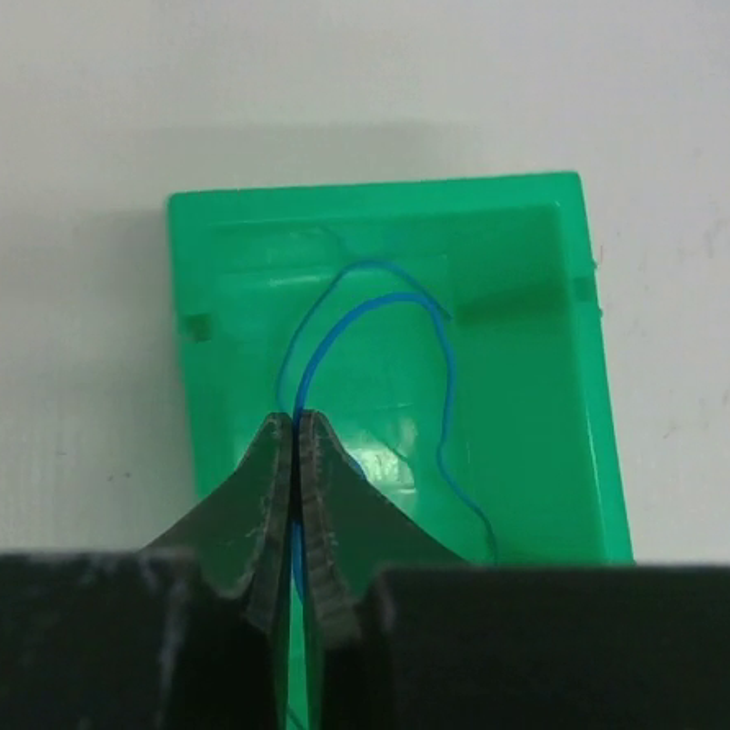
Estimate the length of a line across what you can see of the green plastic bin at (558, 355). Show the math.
Physical size ~ 12.0 cm
Opposite edges: (184, 388), (604, 366)
Apparent size = sqrt((604 - 184)**2 + (388 - 366)**2) = 421 px
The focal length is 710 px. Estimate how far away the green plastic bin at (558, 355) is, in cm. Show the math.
Distance from the camera = focal length * physical size / apparent size = 710 * 12.0 / 421 = 20.2 cm
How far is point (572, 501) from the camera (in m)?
0.212
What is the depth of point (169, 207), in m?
0.179
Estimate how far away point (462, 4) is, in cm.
29.1
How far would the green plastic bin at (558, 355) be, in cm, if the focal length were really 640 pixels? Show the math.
Distance from the camera = focal length * physical size / apparent size = 640 * 12.0 / 421 = 18.2 cm
